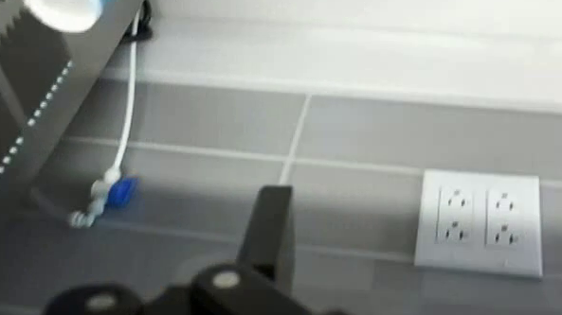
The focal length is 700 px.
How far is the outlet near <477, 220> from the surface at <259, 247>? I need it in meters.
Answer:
around 0.634 meters
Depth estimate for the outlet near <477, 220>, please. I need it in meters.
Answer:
around 0.726 meters
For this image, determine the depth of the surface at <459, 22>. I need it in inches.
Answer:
around 32.8 inches
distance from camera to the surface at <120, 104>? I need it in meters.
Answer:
around 0.875 meters
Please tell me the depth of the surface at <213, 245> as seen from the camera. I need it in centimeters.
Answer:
around 74.1 centimeters
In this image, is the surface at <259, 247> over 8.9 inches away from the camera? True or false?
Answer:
false
